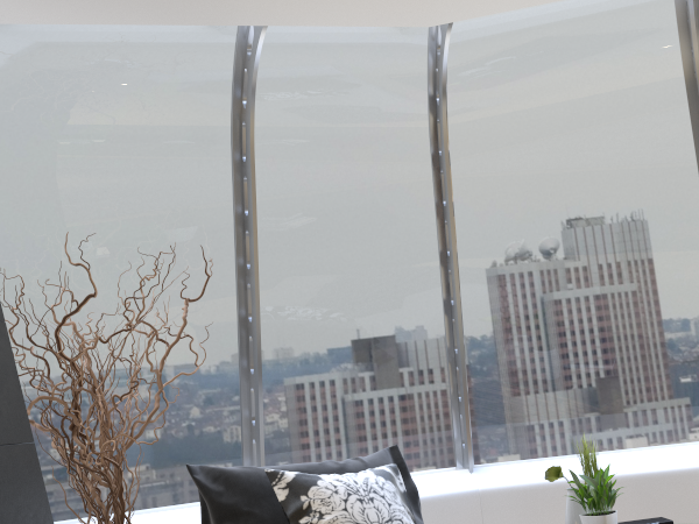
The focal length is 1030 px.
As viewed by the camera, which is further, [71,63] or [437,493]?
[437,493]

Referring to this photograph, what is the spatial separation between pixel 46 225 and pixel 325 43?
1.77 m

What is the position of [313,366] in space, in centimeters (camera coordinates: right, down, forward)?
(-20, 61, 609)

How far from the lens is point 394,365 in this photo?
20.4 feet

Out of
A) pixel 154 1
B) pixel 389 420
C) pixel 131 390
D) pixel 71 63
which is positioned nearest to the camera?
pixel 154 1

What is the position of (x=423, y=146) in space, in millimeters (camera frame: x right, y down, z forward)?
(439, -687, 6091)

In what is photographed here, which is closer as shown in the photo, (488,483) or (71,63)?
(71,63)

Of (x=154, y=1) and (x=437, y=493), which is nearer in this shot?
(x=154, y=1)

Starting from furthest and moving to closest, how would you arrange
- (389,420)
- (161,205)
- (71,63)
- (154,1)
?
(389,420) > (161,205) > (71,63) > (154,1)

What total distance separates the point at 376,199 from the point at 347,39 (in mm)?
968

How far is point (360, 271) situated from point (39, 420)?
193 cm

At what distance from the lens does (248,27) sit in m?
5.41

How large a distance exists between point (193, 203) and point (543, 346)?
2213mm

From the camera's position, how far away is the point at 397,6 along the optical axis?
4616 mm

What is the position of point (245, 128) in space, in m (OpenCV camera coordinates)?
(-0.57, -0.73, 5.74)

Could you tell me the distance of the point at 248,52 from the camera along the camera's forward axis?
5.48 metres

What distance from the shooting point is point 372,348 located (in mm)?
6168

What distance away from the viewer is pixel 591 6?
548 centimetres

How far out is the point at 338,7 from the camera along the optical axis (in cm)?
458

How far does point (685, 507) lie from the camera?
549 centimetres

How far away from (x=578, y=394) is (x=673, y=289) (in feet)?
2.81

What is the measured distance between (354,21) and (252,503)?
2.19 metres

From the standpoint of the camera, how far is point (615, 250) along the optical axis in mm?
5932
